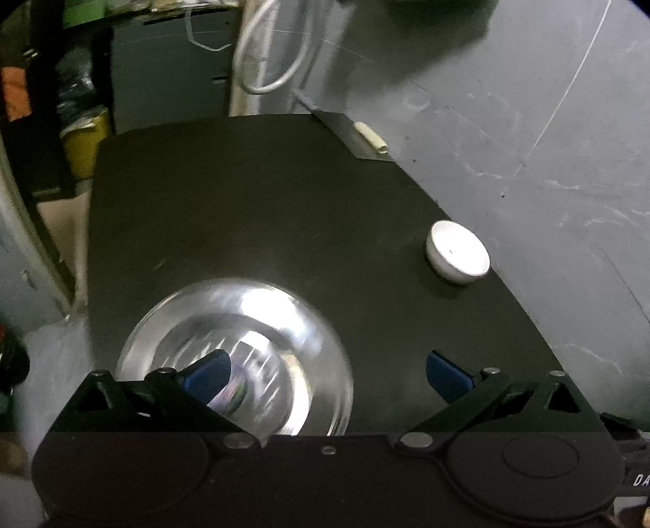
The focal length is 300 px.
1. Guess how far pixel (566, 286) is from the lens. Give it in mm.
~307 mm
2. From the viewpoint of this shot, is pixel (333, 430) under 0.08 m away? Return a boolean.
false
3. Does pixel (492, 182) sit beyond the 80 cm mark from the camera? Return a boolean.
false
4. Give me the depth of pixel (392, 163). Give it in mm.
~500 mm
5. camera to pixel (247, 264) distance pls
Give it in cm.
~29.0 cm
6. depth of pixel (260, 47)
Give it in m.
~0.573 m
